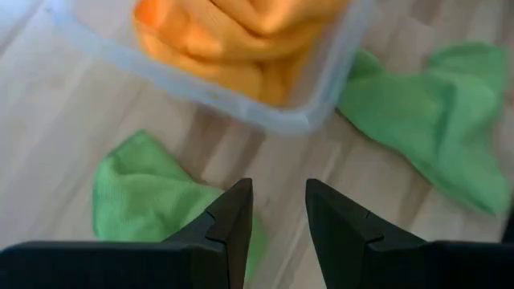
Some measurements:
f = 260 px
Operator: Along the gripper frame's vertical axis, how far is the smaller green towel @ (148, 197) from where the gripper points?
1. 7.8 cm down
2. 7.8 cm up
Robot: 1
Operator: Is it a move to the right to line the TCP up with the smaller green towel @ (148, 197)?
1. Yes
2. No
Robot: 2
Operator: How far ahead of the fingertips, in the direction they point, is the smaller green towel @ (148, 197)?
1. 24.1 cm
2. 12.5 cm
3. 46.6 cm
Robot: 2
